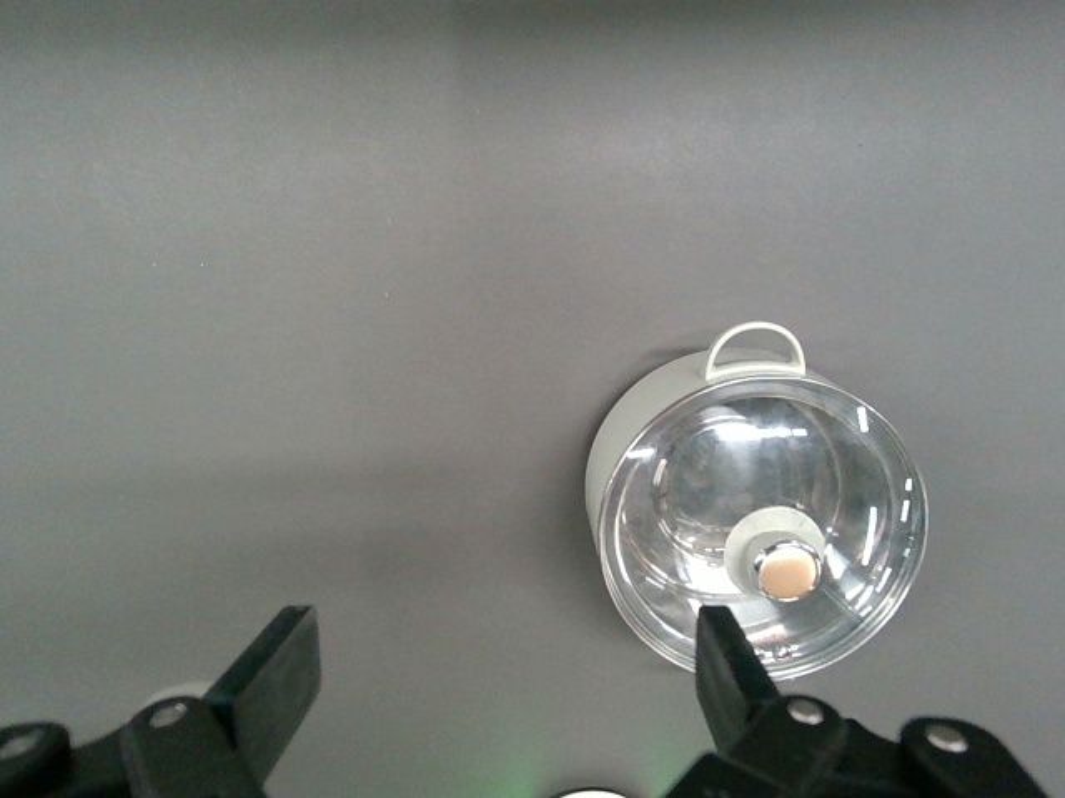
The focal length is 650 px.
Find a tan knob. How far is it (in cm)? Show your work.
Pixel: (789, 569)
Opposite edges: (757, 578), (819, 564)
Apparent size = sqrt((819 - 757)**2 + (578 - 564)**2) = 64 px
True size ~ 4.2 cm
Distance from the camera = focal length * true size / apparent size = 650 * 4.2 / 64 = 42.7 cm
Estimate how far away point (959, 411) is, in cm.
58.6
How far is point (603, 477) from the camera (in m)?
0.501
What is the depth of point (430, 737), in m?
0.669
